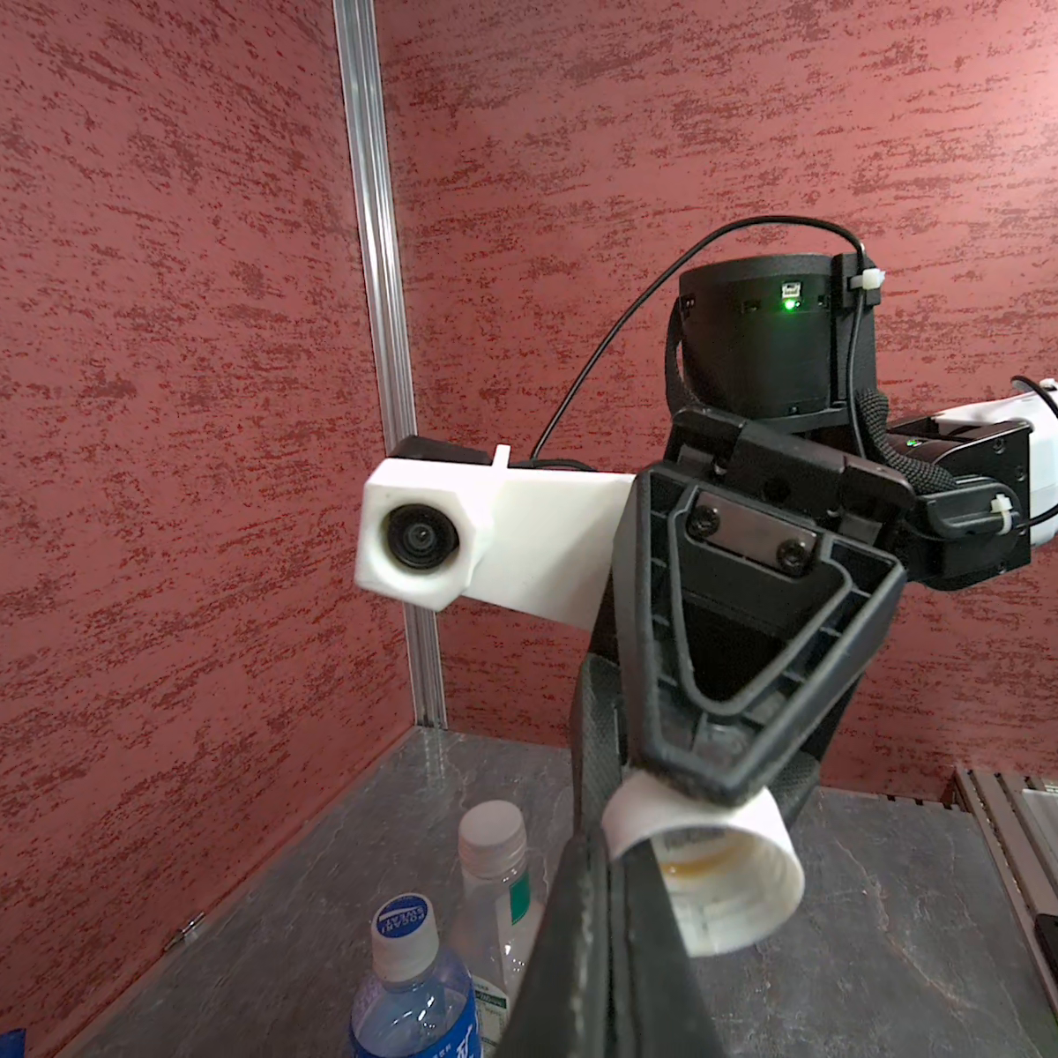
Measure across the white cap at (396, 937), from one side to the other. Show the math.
Real span ≈ 3.1 cm
Opposite edges: (371, 939), (438, 935)
Span in the image = √((438 − 371)² + (939 − 935)²) = 67 px
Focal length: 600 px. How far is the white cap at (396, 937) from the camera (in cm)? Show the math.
Depth = focal length × real span / span in the image = 600 × 3.1 / 67 = 27.8 cm
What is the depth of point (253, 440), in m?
0.63
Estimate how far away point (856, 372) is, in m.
0.23
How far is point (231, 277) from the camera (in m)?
0.60
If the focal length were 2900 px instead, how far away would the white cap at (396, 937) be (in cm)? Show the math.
Depth = focal length × real span / span in the image = 2900 × 3.1 / 67 = 134.2 cm
